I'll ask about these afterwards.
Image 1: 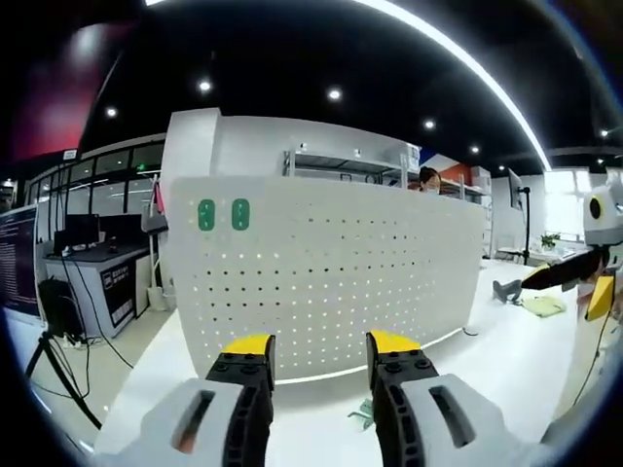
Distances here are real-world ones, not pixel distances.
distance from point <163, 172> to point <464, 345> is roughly 2982mm
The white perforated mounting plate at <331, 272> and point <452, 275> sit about 317mm from each other.
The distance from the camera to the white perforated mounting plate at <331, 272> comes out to 323mm.
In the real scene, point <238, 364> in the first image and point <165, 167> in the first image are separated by 2784mm, point to point.
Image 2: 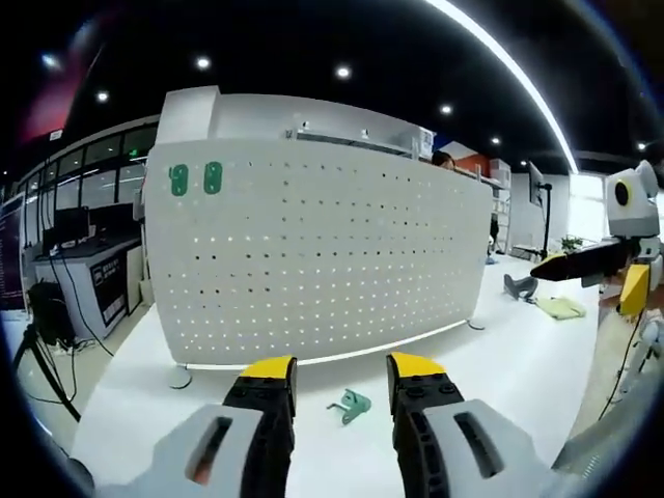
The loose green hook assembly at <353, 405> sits 263mm from the camera.
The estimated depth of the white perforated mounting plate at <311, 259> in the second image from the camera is 324mm.
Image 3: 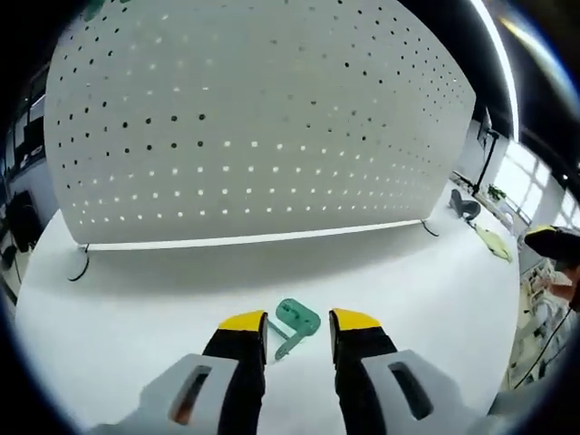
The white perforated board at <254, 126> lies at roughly 157mm from the camera.
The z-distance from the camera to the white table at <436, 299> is 215mm.
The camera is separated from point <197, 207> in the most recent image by 186mm.
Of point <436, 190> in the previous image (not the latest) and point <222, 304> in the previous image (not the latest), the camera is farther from point <436, 190> in the previous image (not the latest).
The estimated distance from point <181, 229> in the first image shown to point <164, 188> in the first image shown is 2463mm.
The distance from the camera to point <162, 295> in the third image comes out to 150mm.
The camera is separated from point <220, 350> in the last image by 65mm.
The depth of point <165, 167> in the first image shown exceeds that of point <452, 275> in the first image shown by 1529mm.
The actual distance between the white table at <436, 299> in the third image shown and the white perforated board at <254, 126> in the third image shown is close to 330mm.
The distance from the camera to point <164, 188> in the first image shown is 1958mm.
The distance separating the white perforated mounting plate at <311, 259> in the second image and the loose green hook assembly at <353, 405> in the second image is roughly 227mm.
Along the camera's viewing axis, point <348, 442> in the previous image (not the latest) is 200mm out.
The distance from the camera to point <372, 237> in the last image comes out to 308mm.
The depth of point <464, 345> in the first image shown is 380mm.
